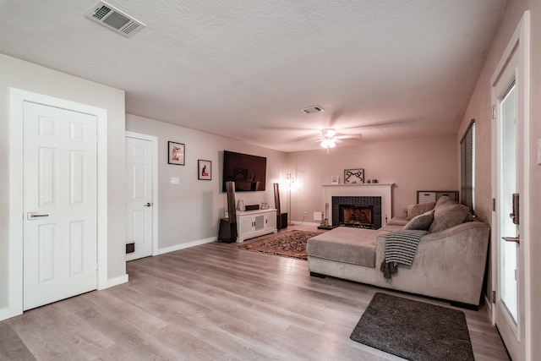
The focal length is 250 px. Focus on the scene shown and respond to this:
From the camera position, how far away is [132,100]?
352 cm

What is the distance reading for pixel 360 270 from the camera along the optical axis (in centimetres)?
298

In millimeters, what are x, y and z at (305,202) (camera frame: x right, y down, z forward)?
(1140, 714, 8031)

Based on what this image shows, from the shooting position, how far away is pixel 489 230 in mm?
2295

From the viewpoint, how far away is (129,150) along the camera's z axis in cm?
413

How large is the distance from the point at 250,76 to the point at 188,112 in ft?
5.57

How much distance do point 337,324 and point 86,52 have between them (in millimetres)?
3354

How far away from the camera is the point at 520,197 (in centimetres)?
136

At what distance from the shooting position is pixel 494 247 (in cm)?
208

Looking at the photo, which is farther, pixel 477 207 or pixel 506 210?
pixel 477 207

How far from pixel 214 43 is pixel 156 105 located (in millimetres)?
2024

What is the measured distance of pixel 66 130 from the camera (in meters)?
2.73

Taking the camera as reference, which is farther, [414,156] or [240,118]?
[414,156]

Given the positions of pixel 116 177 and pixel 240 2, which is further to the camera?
pixel 116 177

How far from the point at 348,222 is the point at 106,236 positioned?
19.8 ft

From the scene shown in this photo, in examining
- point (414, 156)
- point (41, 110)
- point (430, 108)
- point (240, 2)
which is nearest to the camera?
point (240, 2)

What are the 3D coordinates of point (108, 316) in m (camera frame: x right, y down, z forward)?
(-1.52, 1.28, 2.33)

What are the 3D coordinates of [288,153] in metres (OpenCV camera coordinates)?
(0.62, -0.92, 8.38)

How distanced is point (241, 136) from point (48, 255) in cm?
408

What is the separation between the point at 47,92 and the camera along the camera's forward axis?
8.52ft

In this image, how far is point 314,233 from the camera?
622 cm

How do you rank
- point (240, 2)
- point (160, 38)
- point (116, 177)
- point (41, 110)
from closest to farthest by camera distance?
point (240, 2) < point (160, 38) < point (41, 110) < point (116, 177)

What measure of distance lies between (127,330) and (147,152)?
10.00ft
